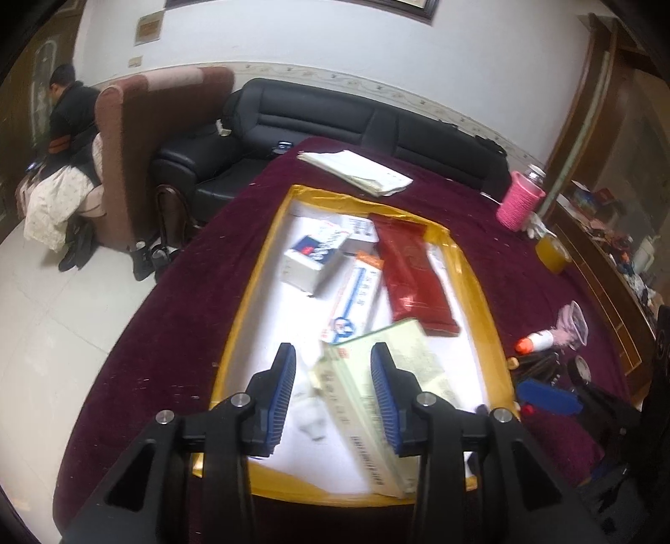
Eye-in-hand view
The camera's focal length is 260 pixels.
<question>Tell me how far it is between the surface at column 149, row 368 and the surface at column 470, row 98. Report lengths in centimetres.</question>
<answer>About 198.1 centimetres.</answer>
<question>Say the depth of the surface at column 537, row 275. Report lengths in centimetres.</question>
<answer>About 43.7 centimetres.</answer>
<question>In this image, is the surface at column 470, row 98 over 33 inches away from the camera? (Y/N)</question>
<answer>Y.</answer>
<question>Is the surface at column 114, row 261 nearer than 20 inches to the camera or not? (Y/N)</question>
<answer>N.</answer>
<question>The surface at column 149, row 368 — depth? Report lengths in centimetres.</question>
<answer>About 14.7 centimetres.</answer>
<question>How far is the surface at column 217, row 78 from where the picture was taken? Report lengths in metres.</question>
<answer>About 1.107 metres.</answer>
